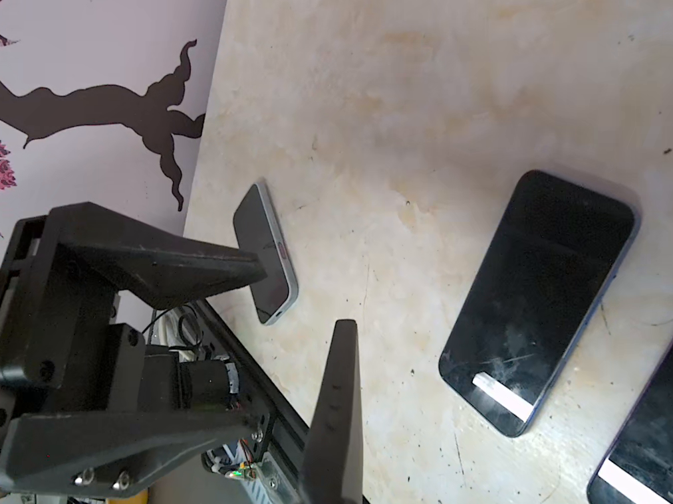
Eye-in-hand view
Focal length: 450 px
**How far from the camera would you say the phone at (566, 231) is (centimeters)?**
around 25.5 centimeters

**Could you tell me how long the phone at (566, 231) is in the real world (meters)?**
around 0.144 meters

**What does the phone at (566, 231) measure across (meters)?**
around 0.069 meters

